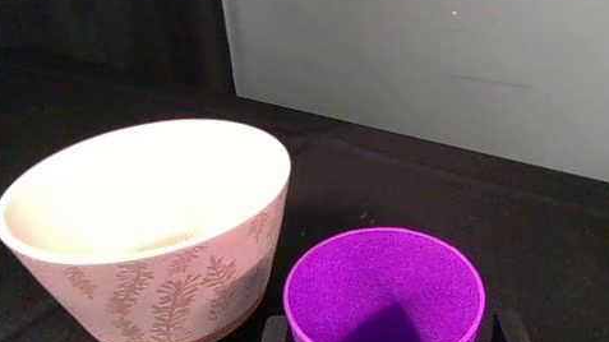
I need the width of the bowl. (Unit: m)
About 0.130 meters
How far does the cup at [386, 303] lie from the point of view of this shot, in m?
About 0.167 meters
